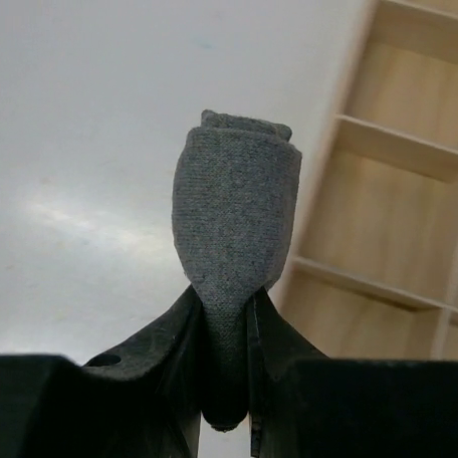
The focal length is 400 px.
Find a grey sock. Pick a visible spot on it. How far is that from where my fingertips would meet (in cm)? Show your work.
Where the fingertips would meet: at (228, 288), depth: about 14.9 cm
Grey sock: at (239, 165), depth: about 11.8 cm
Ahead = object depth - fingertip depth = 11.8 - 14.9 = -3.1 cm
Right of the fingertips: about 0.4 cm
Down from the fingertips: about -4.0 cm
Distance = sqrt(ahead^2 + right^2 + down^2) = sqrt((-3.1)^2 + 0.4^2 + (-4.0)^2) = 5.1 cm
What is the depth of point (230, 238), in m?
0.118
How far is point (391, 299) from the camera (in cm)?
30.4
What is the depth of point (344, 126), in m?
0.290
